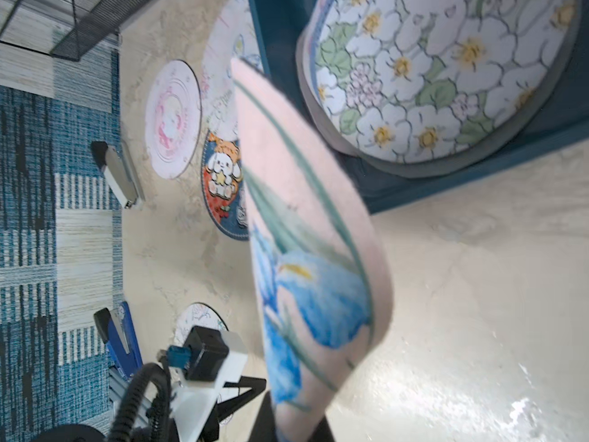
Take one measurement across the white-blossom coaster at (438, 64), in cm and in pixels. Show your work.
Real span ≈ 20.3 cm
Edge pixels: (298, 74), (560, 74)
Span in pixels = 560 - 298 = 262 px
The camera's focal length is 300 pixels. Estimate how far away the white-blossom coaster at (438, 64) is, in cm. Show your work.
Depth = focal length · real span / span in pixels = 300 · 20.3 / 262 = 23.2 cm
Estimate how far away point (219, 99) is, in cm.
43.3
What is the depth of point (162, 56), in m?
0.533
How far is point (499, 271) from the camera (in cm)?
23.2
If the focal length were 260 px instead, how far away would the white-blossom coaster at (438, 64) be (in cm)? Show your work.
Depth = focal length · real span / span in pixels = 260 · 20.3 / 262 = 20.1 cm
